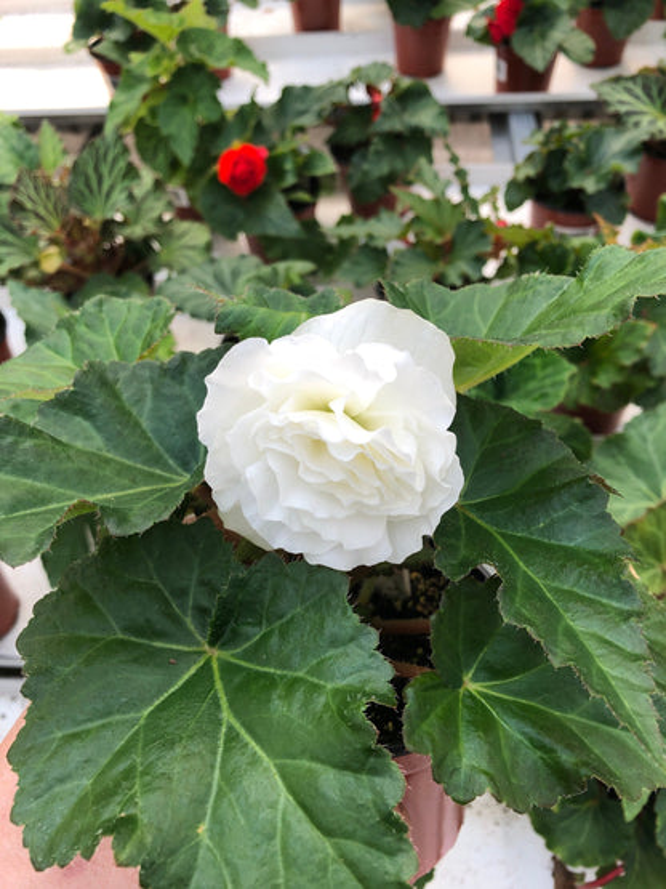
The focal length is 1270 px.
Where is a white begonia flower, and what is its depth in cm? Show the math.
Pixel: (335, 438)
Opposite edges: (226, 524), (450, 345)
Apparent span = sqrt((450 - 226)^2 + (524 - 345)^2) = 287 px
Actual span ≈ 10.3 cm
Depth = focal length * actual span / apparent span = 1270 * 10.3 / 287 = 45.6 cm
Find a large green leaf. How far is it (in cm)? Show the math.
Pixel: (208, 723)
Opposite edges: (36, 620), (410, 848)
Apparent span = sqrt((410 - 36)^2 + (848 - 620)^2) = 438 px
Actual span ≈ 16.0 cm
Depth = focal length * actual span / apparent span = 1270 * 16.0 / 438 = 46.4 cm
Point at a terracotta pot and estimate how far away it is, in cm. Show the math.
Pixel: (428, 812)
Opposite edges: (415, 753), (437, 860)
Apparent span = sqrt((437 - 415)^2 + (860 - 753)^2) = 109 px
Actual span ≈ 4.7 cm
Depth = focal length * actual span / apparent span = 1270 * 4.7 / 109 = 54.8 cm
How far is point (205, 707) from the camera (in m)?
0.472
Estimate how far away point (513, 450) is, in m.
0.517
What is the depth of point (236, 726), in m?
0.464
